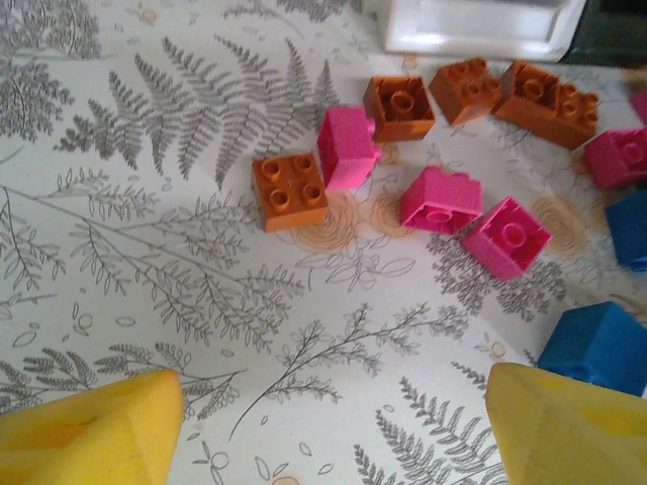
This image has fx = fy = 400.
Which side of the orange brick at 293,201, right or left in the camera view, faces away from the blue brick at 596,346? Left.
Pushing the pink brick at 509,239 rightward: does that bring it nearer the image centre? No.
Suppose a hand presses on the camera-view right side of the blue brick at 596,346 and shoves it sideways; will the blue brick at 596,346 go away from the gripper or toward the gripper? Toward the gripper.
When the orange brick at 293,201 is pulled away from the pink brick at 509,239, which side of the orange brick at 293,201 goes first, right or left? Left.
